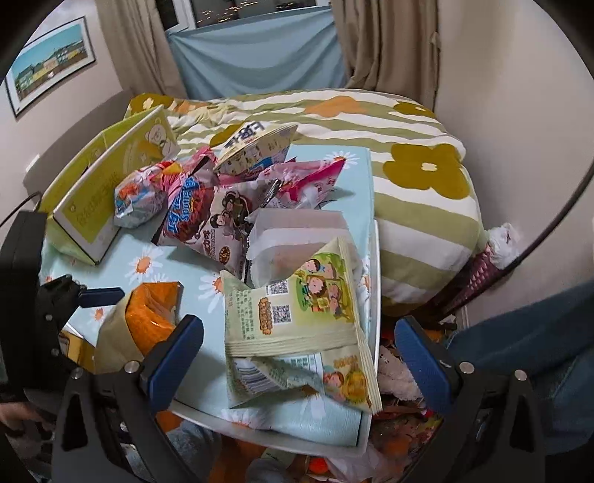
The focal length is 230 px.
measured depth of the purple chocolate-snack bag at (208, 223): 0.193 m.
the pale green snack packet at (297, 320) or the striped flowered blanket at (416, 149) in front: The pale green snack packet.
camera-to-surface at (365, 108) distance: 0.796 m.
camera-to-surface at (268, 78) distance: 1.208 m.
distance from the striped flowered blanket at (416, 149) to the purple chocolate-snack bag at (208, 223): 0.680 m.
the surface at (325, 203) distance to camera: 0.263 m.
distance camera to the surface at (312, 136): 0.711 m.
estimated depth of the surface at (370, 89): 1.052 m.
